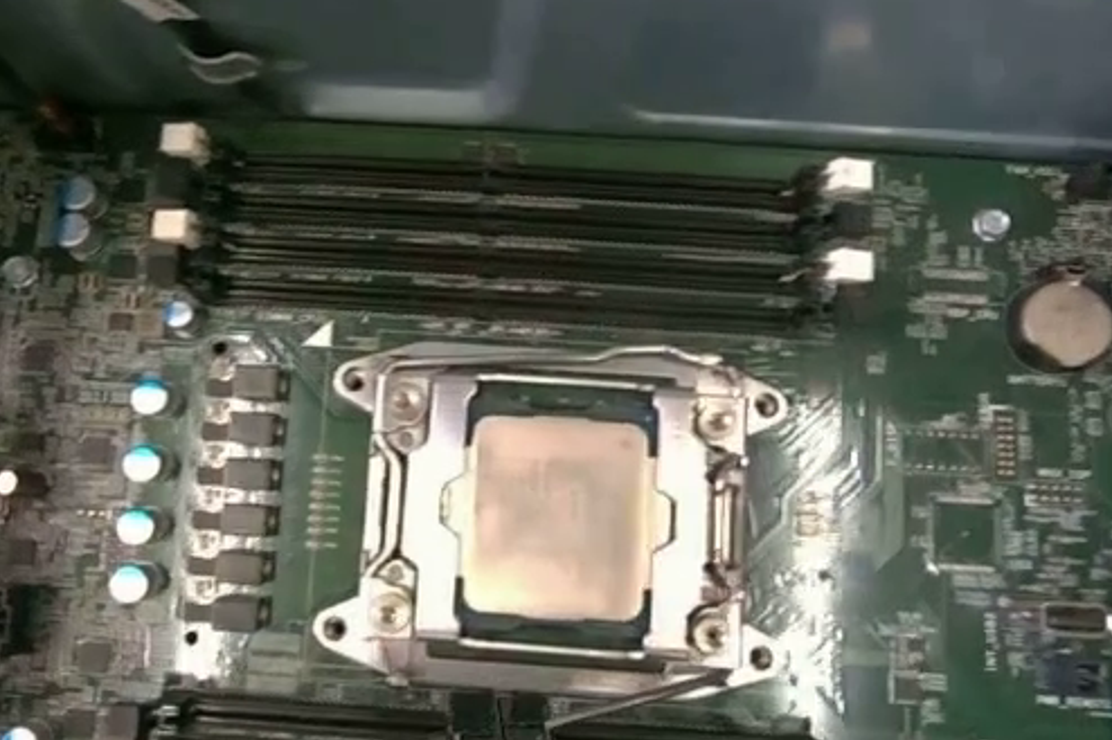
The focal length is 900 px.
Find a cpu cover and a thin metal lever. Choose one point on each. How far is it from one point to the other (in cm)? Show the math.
Cpu cover: at (404, 518), depth ≈ 19.6 cm
Thin metal lever: at (676, 689), depth ≈ 19.2 cm
Offset across the image ≈ 6.9 cm
Depth offset = 19.6 − 19.2 = 0.4 cm
Straight-line distance = √(offset across the image² + depth offset²) = √(6.9² + 0.4²) = 6.9 cm
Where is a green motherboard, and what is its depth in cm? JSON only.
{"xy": [897, 518], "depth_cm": 19.9}
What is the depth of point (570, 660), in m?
0.193
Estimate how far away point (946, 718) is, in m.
0.193
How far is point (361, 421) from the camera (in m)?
0.204
